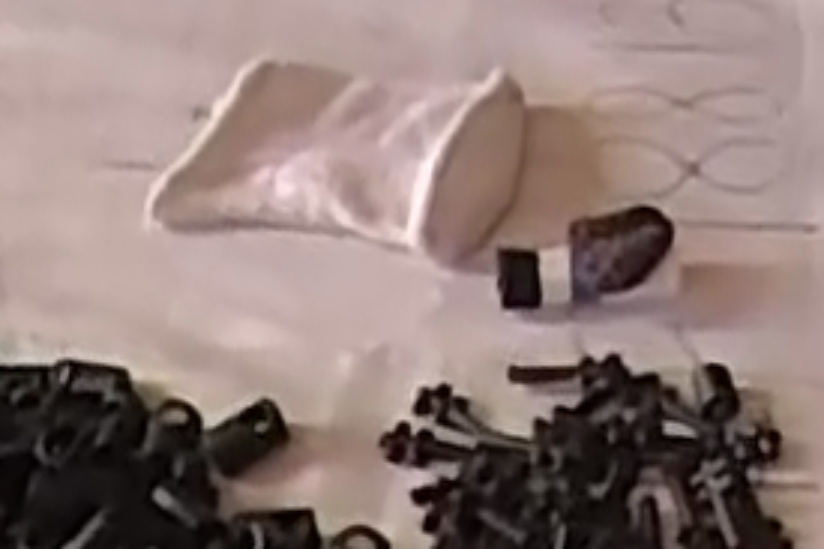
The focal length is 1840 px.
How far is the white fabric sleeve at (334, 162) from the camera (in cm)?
53.6
